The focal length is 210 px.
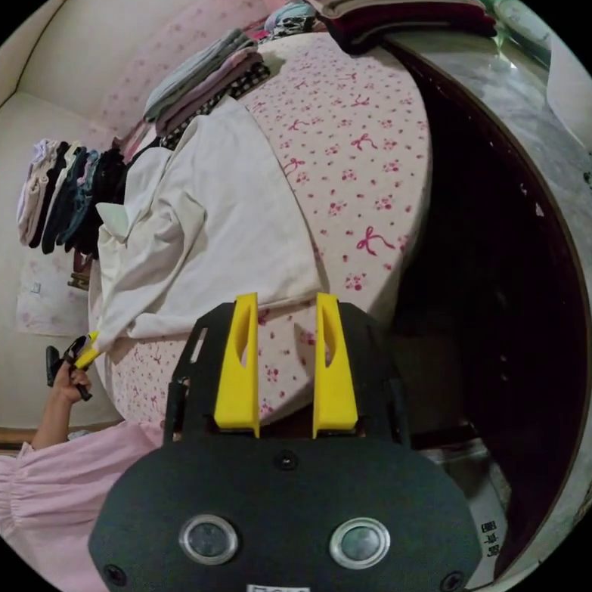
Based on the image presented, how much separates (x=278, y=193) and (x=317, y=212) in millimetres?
75

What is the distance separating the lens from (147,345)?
0.40 metres

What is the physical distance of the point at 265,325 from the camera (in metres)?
0.27

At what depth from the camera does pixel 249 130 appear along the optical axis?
36.1 cm

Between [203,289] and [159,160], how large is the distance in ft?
1.62

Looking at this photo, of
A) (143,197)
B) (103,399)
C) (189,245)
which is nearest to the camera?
(189,245)

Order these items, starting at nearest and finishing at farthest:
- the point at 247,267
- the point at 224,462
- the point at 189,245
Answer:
1. the point at 224,462
2. the point at 247,267
3. the point at 189,245

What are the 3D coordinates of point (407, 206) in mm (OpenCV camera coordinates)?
(128, -101, 213)

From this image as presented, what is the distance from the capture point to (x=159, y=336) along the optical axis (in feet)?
1.24

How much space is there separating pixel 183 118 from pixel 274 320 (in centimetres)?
67.7

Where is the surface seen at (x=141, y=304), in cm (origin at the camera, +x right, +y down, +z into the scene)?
(-36.2, 1.9, 41.6)

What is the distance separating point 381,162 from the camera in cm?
23.2

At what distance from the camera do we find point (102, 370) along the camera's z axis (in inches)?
22.31

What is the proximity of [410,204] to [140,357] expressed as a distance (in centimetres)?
59.7

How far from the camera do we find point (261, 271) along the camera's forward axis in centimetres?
28.2

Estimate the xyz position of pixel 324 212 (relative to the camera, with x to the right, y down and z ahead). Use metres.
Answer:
(0.037, -0.105, 0.257)

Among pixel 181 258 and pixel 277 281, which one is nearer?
pixel 277 281

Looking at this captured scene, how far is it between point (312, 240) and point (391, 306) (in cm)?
12.2

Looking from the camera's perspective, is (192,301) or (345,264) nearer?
(345,264)

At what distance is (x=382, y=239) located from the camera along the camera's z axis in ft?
0.72

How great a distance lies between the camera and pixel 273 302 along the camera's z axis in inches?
10.37

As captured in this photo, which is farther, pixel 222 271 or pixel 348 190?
pixel 222 271

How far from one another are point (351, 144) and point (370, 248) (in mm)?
164
